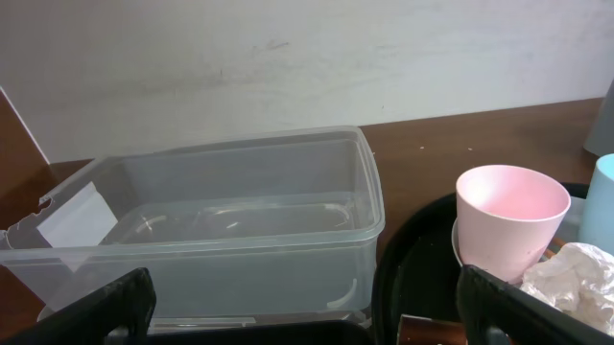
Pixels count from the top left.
Horizontally, the light-blue cup at pixel (596,234) is offset from the gripper to the right.
Aligning the TCP with the white tissue at pixel (568,281) requires a shift to the right.
The sideways correction needed to align the end effector with the pink cup at pixel (512,200) is 20.8 cm to the right.
In this image, the depth of the white tissue at pixel (568,281) is roughly 23.7 cm.
